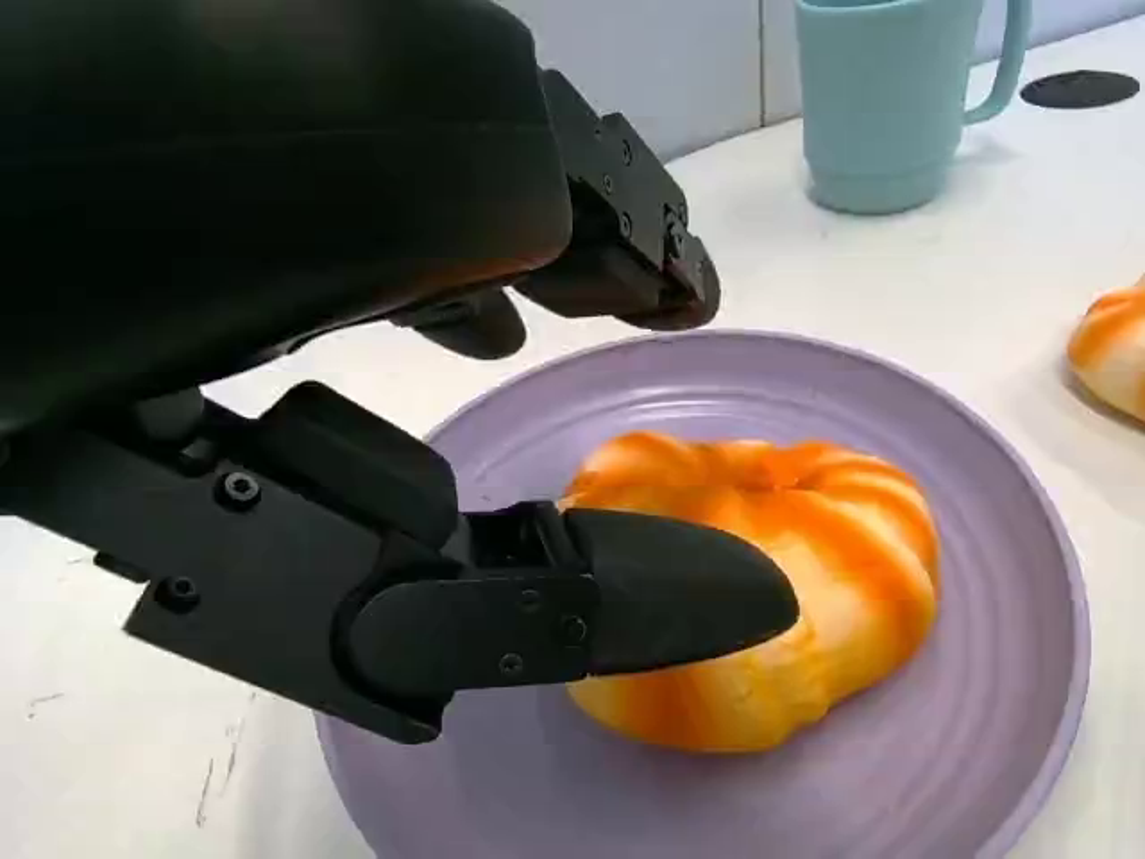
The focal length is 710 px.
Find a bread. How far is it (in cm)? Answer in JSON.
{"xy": [845, 523], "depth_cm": 16.3}
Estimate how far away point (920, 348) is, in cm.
26.4
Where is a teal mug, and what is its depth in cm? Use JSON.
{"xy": [884, 63], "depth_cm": 29.4}
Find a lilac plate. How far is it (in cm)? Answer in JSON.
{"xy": [936, 765], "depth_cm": 15.3}
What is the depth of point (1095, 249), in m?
0.286
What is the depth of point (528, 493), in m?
0.239
